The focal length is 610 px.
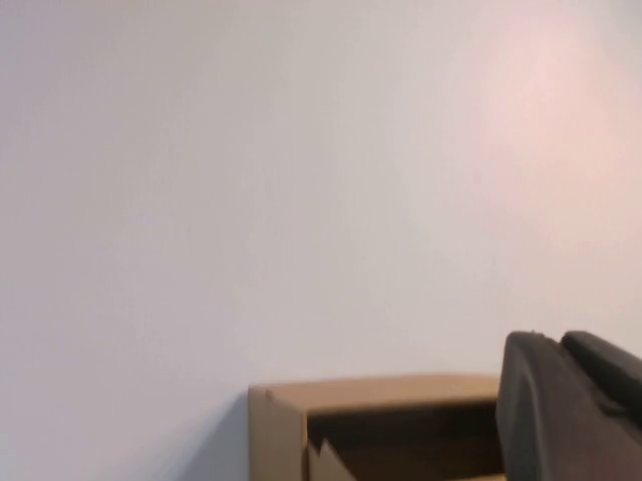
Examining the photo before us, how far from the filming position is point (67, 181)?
0.57 meters

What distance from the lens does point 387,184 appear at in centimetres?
65.9

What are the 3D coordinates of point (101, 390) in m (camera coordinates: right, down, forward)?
(-0.202, 0.131, 0.563)

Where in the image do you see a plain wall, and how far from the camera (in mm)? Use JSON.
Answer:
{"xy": [302, 180], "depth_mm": 631}

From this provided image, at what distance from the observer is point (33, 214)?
0.56 m

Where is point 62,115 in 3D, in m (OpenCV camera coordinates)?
(-0.239, -0.122, 0.567)

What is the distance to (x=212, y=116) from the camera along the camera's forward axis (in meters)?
0.61

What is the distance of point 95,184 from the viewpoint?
0.57m

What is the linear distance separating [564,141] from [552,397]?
69.8 centimetres

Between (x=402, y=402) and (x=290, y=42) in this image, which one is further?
(x=290, y=42)

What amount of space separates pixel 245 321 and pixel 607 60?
539mm

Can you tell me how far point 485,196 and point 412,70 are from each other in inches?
6.40

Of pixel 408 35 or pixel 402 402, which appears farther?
pixel 408 35

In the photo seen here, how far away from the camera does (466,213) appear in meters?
0.68

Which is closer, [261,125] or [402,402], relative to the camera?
[402,402]

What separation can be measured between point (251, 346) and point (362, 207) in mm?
186

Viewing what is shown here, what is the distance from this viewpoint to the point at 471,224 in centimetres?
68.5

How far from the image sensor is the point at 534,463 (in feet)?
0.32
